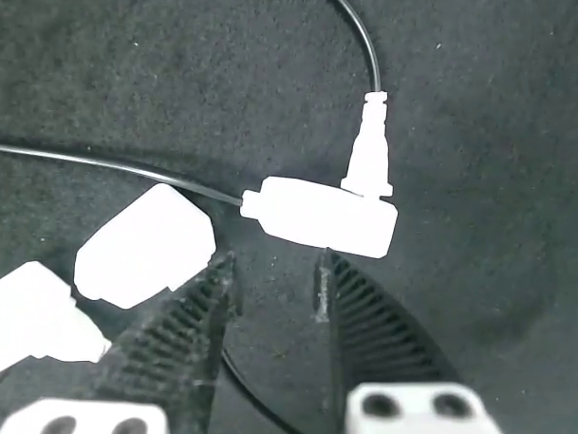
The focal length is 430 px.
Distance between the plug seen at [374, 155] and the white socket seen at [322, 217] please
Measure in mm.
31
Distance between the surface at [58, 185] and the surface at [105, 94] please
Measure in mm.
41
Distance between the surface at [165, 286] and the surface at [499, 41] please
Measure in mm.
163
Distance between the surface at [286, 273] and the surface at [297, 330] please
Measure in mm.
31
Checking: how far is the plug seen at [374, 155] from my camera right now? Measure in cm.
16.5
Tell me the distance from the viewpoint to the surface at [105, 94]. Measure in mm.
159
